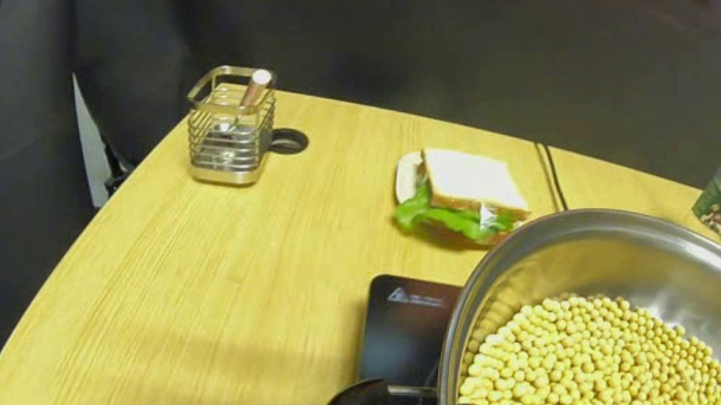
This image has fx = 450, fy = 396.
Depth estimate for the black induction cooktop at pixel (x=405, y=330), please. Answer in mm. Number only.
289

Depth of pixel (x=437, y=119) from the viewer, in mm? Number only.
713

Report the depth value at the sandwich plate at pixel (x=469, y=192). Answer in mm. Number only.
444

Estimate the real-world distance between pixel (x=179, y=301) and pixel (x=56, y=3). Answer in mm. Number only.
563

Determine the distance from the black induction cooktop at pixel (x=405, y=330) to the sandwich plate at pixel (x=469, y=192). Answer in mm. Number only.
208

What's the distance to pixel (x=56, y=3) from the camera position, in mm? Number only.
492

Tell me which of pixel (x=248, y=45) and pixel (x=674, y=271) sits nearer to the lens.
pixel (x=674, y=271)

